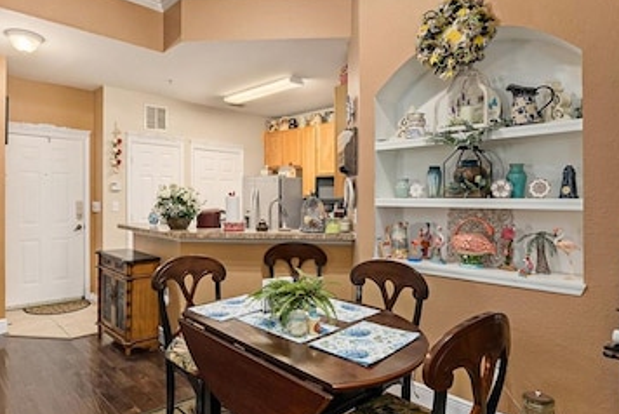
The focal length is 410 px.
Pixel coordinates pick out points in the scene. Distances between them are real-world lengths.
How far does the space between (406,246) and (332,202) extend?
57.0 inches

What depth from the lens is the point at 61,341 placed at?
10.7 feet

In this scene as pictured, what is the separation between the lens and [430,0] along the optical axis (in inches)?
99.6

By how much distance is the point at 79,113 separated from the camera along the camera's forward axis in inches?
172

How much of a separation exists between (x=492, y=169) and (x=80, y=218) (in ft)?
13.8

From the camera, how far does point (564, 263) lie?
2.40 m

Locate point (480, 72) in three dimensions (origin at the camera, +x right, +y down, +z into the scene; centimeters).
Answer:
(96, -79, 256)

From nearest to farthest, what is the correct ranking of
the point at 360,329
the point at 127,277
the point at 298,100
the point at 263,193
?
the point at 360,329 → the point at 127,277 → the point at 263,193 → the point at 298,100

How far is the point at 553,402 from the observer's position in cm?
215

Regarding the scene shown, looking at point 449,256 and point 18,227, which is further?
point 18,227

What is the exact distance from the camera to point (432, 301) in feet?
8.48

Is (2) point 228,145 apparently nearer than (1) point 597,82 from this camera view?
No

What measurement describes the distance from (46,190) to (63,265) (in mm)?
887

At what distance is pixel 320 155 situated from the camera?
17.7 feet

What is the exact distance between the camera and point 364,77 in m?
2.78

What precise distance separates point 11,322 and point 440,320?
3867 millimetres

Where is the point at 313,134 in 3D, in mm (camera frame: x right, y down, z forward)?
(-7, -971, 5489)

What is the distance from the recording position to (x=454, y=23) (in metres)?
2.37

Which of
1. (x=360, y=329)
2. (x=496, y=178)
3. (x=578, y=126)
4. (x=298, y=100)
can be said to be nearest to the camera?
(x=360, y=329)

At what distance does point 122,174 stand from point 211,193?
1.32 meters

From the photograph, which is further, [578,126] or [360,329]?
[578,126]

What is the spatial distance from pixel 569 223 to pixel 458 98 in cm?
89

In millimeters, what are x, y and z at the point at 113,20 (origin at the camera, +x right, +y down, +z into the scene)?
(-1585, -1505, 3033)
